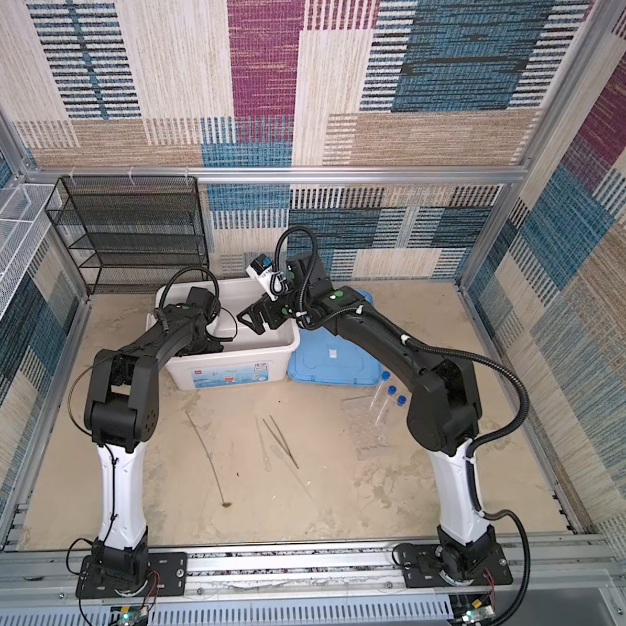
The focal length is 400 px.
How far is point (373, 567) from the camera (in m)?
0.763
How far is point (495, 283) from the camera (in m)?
1.135
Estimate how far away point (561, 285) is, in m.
0.881
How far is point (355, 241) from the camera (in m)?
1.175
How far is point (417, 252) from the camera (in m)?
1.212
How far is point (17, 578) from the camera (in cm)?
74.9
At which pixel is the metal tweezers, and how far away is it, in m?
(286, 449), 0.901 m
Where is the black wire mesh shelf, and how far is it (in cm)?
(117, 229), 110.9 cm
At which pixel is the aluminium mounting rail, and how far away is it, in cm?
(349, 573), 75.2 cm
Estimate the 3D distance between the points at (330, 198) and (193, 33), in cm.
49.4
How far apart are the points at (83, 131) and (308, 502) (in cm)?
95.2
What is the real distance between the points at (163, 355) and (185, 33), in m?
0.609
